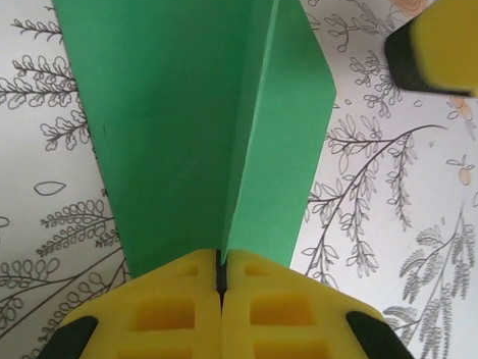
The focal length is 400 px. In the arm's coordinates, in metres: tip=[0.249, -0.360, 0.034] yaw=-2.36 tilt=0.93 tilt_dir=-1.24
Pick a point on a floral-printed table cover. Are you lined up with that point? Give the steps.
Floral-printed table cover: pixel (0, 233)
Going straight down, the gripper lands at: (188, 270)
Gap right in the picture ≈ -0.047 m
Gap up in the picture ≈ 0.009 m
Picture right, in the arm's axes = (cos(yaw), sin(yaw)) = (cos(-2.36), sin(-2.36)) = (-0.710, -0.704)
Picture up, in the arm's axes = (-sin(yaw), cos(yaw)) = (0.704, -0.710)
Move = gap right · picture right + gap up · picture up = -0.047 · (-0.710, -0.704) + 0.009 · (0.704, -0.710) = (0.040, 0.027) m
Goal = tip + move = (0.249, -0.360) + (0.040, 0.027) = (0.289, -0.333) m
Length of the move = √(0.040² + 0.027²) = 0.048 m
Lined up (within 0.02 m)? 0.048 ≥ 0.02, so no
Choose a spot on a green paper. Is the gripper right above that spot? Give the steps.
Green paper: pixel (206, 88)
Going straight down, the gripper lands at: (188, 270)
Gap right in the picture ≈ 0.004 m
Gap up in the picture ≈ 0.054 m
Picture right, in the arm's axes = (cos(yaw), sin(yaw)) = (cos(-2.36), sin(-2.36)) = (-0.710, -0.704)
Picture up, in the arm's axes = (-sin(yaw), cos(yaw)) = (0.704, -0.710)
Move = gap right · picture right + gap up · picture up = 0.004 · (-0.710, -0.704) + 0.054 · (0.704, -0.710) = (0.035, -0.041) m
Goal = tip + move = (0.249, -0.360) + (0.035, -0.041) = (0.284, -0.401) m
Length of the move = √(0.035² + (-0.041)²) = 0.054 m
Lined up (within 0.02 m)? 0.054 ≥ 0.02, so no
